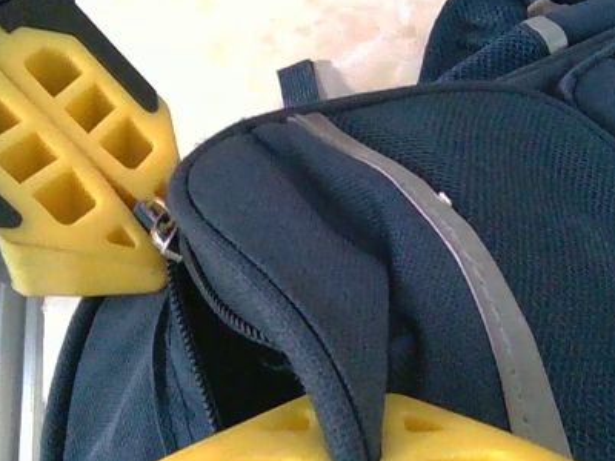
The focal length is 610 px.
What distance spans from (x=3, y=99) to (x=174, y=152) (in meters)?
0.04

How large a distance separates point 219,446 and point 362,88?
1.082ft

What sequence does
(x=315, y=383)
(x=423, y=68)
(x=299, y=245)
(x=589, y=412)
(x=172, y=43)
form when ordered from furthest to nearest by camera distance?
(x=172, y=43), (x=423, y=68), (x=589, y=412), (x=299, y=245), (x=315, y=383)

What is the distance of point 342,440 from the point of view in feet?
0.24

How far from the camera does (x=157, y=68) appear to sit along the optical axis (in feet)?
1.49

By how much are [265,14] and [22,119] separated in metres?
0.34

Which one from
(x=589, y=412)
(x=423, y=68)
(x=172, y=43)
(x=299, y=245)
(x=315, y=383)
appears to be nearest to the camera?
(x=315, y=383)

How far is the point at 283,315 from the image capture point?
8.8 centimetres

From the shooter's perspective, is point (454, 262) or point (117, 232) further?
point (117, 232)

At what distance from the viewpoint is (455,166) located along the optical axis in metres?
0.15

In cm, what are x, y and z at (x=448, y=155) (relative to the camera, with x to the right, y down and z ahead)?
(3.7, -2.0, 15.6)

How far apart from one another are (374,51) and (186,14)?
0.17 meters

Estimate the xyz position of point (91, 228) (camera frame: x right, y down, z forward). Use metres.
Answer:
(-0.048, -0.001, 0.138)

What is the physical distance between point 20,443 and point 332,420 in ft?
1.08

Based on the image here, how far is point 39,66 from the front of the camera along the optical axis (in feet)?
0.47

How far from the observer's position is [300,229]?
10.9 cm

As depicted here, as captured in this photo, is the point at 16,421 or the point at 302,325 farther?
the point at 16,421

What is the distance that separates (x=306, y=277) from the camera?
0.316 ft

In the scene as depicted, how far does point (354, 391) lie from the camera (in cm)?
7.7

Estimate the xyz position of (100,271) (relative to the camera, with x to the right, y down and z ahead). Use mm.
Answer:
(-47, 9, 143)

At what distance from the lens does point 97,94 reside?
0.15m

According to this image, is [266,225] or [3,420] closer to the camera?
[266,225]

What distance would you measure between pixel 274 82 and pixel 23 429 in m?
0.26
